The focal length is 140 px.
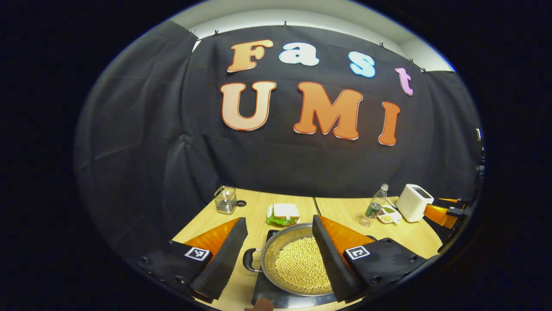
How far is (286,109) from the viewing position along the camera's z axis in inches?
26.70

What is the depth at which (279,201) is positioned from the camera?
664 mm

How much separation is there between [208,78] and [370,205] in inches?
46.13

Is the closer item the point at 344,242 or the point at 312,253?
the point at 344,242

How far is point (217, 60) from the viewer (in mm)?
625

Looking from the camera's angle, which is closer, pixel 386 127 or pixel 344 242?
pixel 344 242

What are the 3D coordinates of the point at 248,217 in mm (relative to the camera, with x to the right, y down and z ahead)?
(-117, 286, 526)

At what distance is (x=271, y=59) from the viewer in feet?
1.963

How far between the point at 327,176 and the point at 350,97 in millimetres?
533

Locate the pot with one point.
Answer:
(297, 263)

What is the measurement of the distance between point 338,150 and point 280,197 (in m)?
0.429

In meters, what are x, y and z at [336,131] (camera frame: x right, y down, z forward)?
(0.323, -0.162, 0.677)

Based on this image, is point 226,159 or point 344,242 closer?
point 344,242

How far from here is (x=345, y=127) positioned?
665 millimetres

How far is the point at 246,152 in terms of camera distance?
2.572 feet

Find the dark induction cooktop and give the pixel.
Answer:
[263, 296]

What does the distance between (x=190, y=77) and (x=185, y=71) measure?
82mm

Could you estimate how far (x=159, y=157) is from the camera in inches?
20.90

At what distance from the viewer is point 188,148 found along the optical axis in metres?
0.750
